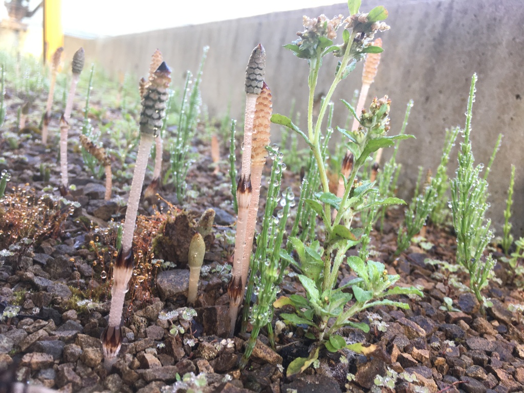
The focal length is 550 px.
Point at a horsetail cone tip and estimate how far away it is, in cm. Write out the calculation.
Pixel: (261, 126)
Edge pixels: (257, 164), (264, 82)
Size in the image = √((264 - 257)² + (164 - 82)²) = 82 px
Actual size ≈ 3.6 cm
Depth = focal length · actual size / size in the image = 550 · 3.6 / 82 = 24.1 cm
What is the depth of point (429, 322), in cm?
29.6
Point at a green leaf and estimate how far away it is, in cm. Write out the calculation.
Pixel: (382, 144)
Edge pixels: (362, 152), (412, 135)
Size in the image = √((412 - 362)² + (152 - 135)²) = 53 px
Actual size ≈ 2.2 cm
Depth = focal length · actual size / size in the image = 550 · 2.2 / 53 = 22.8 cm
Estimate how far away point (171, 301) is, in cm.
27.5
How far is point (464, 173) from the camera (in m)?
0.310
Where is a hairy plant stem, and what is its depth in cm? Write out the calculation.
Pixel: (320, 117)
Edge pixels: (324, 268), (351, 31)
Size in the image = √((351 - 324)² + (268 - 31)²) = 239 px
Actual size ≈ 10.8 cm
Depth = focal length · actual size / size in the image = 550 · 10.8 / 239 = 24.9 cm
